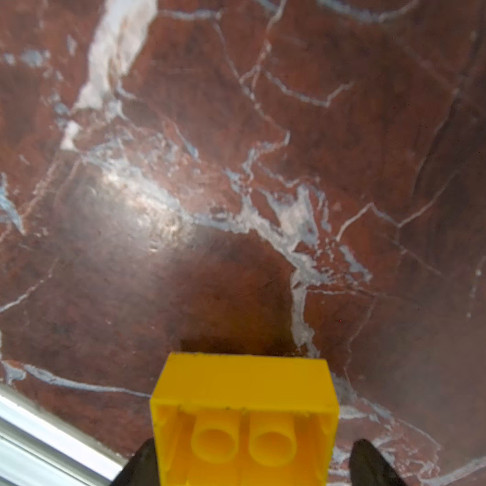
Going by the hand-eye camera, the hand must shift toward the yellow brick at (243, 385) up.
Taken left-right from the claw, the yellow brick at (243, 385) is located 0.4 cm left.
